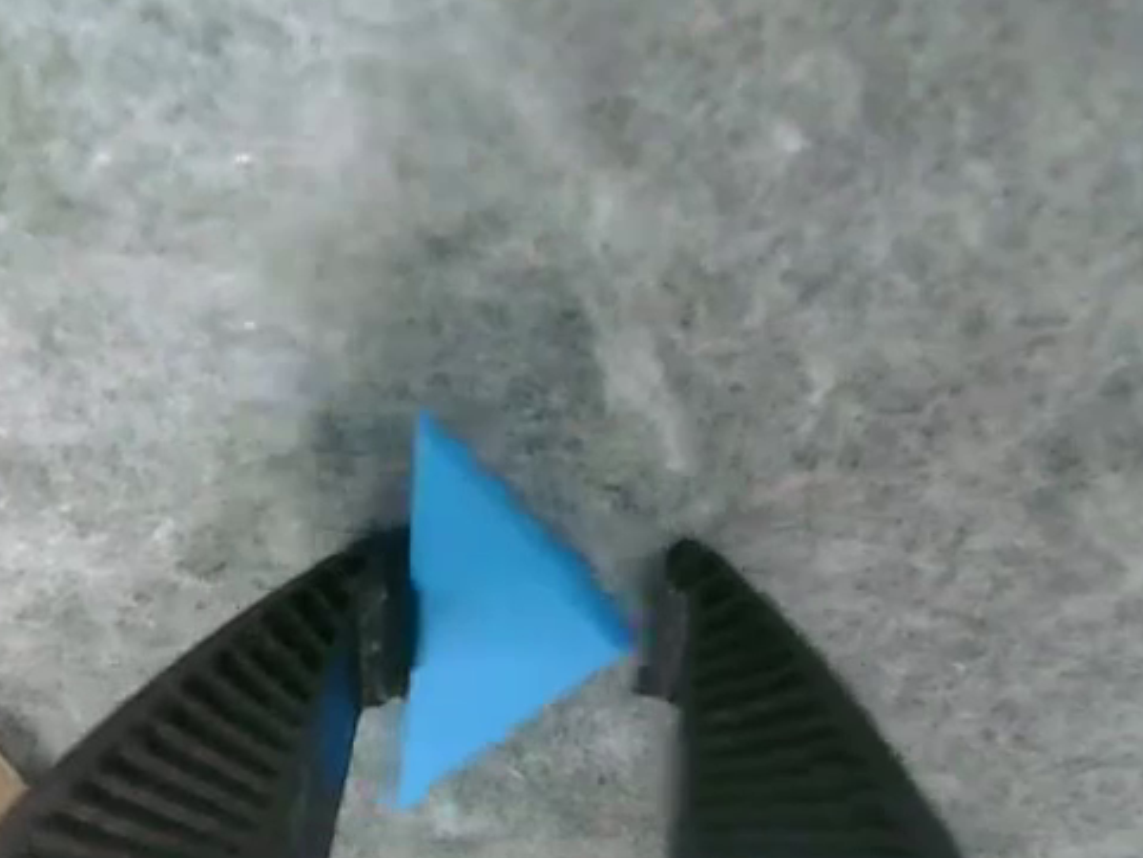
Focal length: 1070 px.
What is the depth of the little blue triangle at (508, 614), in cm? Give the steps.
True span ≈ 2.4 cm
Edges: (414, 610), (625, 619)
Apparent span = √((625 - 414)² + (619 - 610)²) = 211 px
Depth = focal length · true span / apparent span = 1070 · 2.4 / 211 = 12.2 cm
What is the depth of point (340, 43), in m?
0.101
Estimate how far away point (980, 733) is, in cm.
13.1
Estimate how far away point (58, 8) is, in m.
0.100
